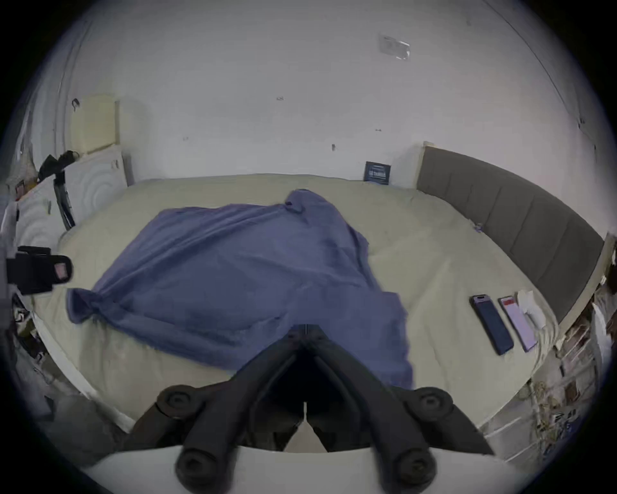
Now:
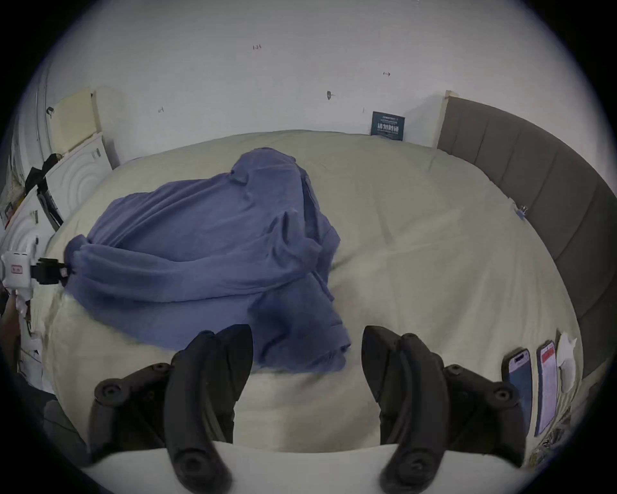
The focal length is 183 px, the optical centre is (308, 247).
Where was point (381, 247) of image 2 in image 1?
[389, 246]
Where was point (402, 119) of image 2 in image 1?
[388, 167]
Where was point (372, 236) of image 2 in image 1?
[383, 241]
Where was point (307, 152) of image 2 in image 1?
[327, 194]
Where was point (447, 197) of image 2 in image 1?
[422, 222]
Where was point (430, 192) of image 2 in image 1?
[411, 220]
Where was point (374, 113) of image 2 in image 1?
[367, 162]
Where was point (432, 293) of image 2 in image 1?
[418, 264]
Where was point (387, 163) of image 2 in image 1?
[382, 203]
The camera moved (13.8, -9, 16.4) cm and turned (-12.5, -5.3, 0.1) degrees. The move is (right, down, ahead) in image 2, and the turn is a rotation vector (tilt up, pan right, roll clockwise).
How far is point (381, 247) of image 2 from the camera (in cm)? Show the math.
In image 1: (389, 246)
Lens distortion: small
Without the rotation = (389, 246) rotated by (12.5, 5.3, -0.1) degrees = (413, 204)
Shift in y = 204 − 247 = -43 px
Pixels from centre = 204 − 247 = -43 px
Depth = (focal length × move down − pixels from centre × move ahead) ÷ shift = (183 × (-9) − (-43) × 16.4) ÷ (-43) = (-1647 − (-705.2)) ÷ (-43) = -941.8 ÷ (-43) = 21.9 cm
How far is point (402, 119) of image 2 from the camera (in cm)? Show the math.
In image 1: (388, 167)
Lens distortion: too large to triangulate
Depth ≈ 70.4 cm
